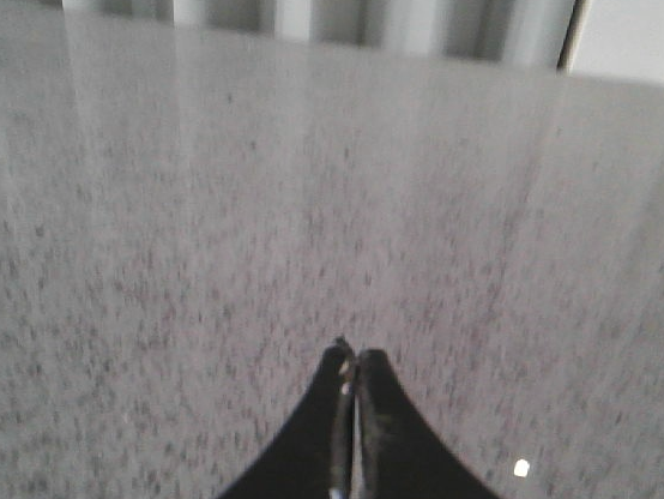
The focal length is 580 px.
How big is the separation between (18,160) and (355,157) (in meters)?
0.190

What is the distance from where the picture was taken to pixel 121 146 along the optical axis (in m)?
0.352

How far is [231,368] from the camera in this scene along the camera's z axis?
211 millimetres

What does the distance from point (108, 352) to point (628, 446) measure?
18.1 centimetres

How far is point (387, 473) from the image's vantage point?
0.072 meters

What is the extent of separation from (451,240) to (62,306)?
0.177 m

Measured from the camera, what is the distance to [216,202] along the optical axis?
0.308 metres

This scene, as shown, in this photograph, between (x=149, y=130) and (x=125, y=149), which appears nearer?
(x=125, y=149)

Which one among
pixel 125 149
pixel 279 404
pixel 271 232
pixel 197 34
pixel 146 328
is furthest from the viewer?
pixel 197 34

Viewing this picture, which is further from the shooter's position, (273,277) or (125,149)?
(125,149)

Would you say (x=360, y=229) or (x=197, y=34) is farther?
(x=197, y=34)

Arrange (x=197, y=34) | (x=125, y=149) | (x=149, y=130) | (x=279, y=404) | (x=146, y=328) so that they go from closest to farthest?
(x=279, y=404) < (x=146, y=328) < (x=125, y=149) < (x=149, y=130) < (x=197, y=34)

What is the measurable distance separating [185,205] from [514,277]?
167mm

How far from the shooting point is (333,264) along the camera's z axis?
0.875ft

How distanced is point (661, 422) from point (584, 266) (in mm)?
97

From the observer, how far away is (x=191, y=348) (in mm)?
217

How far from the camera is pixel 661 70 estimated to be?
59.1 cm

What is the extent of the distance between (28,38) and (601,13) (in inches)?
21.19

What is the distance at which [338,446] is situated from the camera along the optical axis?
0.079 meters

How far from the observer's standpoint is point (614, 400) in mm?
213

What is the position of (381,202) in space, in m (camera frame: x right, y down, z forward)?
(0.028, -0.026, 0.325)

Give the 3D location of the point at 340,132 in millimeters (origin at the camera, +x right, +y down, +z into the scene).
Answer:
(6, -81, 406)

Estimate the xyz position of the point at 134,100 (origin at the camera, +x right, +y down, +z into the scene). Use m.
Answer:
(-0.139, -0.105, 0.419)
